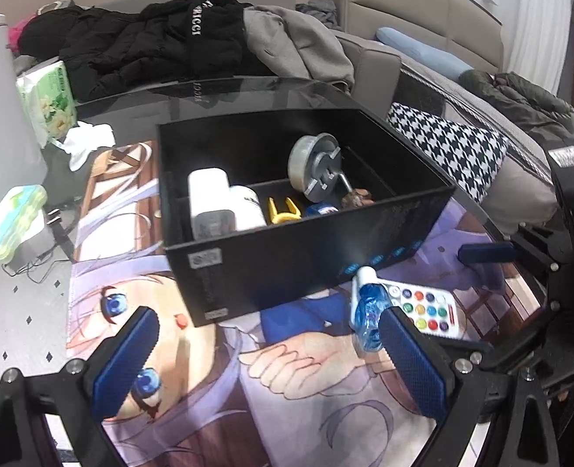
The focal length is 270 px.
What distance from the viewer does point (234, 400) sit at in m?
0.121

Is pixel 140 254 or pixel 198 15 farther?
pixel 198 15

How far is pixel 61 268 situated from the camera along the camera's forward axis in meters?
0.152

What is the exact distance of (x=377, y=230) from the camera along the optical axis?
0.143 metres

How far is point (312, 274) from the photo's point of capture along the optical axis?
0.490 ft

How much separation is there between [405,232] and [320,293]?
2.71 inches

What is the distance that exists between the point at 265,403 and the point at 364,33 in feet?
5.246

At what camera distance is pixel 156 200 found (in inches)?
8.42

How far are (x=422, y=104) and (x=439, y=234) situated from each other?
0.895 m

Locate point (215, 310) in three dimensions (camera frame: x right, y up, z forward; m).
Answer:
(-0.039, -0.042, 0.139)

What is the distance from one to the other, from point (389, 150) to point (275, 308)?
0.149 meters

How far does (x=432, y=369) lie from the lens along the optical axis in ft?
0.222

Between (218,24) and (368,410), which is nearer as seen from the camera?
(368,410)

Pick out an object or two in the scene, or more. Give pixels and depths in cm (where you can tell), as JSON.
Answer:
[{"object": "grey round socket", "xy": [313, 166], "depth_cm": 21.0}, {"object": "small blue bottle", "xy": [367, 317], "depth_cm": 13.6}, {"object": "white adapter", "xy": [208, 203], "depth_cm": 15.5}, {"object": "tissue pack", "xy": [48, 102]}, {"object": "black box", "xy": [315, 255], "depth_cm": 13.5}, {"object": "green case", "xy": [11, 227]}]

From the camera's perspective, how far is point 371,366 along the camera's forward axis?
0.142 metres

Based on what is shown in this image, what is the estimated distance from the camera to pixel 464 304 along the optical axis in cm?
17.8

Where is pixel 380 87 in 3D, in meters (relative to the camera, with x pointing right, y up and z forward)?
(0.344, 0.520, 0.821)

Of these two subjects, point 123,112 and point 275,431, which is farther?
point 123,112
